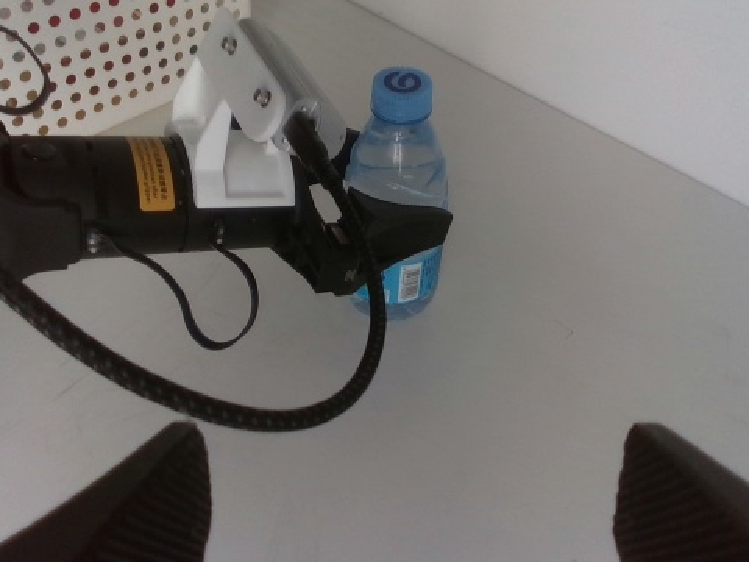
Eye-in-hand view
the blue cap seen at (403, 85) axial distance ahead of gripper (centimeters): 28.3
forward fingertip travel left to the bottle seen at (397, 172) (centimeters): 28.3
